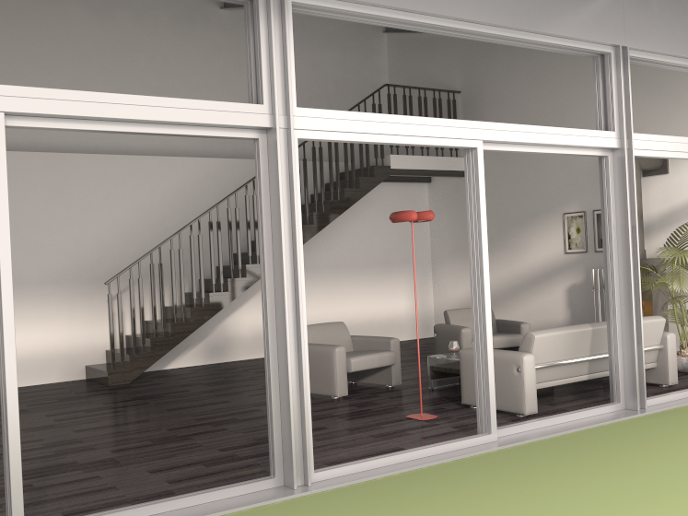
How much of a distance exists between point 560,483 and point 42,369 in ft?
25.8

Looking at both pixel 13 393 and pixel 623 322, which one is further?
pixel 623 322

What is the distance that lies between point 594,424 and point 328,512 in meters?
2.70

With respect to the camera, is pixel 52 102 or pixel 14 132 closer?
pixel 52 102

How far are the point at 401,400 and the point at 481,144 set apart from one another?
306 cm

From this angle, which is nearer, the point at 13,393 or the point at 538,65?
the point at 13,393

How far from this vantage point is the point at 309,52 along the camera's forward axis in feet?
46.5

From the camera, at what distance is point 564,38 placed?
21.1 ft

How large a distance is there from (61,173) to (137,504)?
23.7ft

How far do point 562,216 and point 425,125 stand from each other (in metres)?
6.51

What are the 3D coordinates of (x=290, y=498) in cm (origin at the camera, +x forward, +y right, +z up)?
(483, -31, -142)

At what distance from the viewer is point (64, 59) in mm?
11973

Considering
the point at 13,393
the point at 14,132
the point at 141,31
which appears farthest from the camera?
the point at 141,31

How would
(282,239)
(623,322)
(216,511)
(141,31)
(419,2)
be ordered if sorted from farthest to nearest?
(141,31) > (623,322) > (419,2) > (282,239) > (216,511)

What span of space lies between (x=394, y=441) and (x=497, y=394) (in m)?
1.26

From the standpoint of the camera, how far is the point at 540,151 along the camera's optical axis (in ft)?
20.8

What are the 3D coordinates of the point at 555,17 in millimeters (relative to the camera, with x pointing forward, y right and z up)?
(6298, 1652, 1879)

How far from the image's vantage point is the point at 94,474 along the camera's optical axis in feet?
18.7

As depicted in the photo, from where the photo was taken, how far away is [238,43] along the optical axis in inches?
530

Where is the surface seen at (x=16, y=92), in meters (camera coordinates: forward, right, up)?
(4.23, -1.66, 0.84)

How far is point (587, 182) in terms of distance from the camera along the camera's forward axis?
11.2 m

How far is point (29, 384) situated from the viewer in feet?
34.9

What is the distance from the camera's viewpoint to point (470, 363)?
7282mm
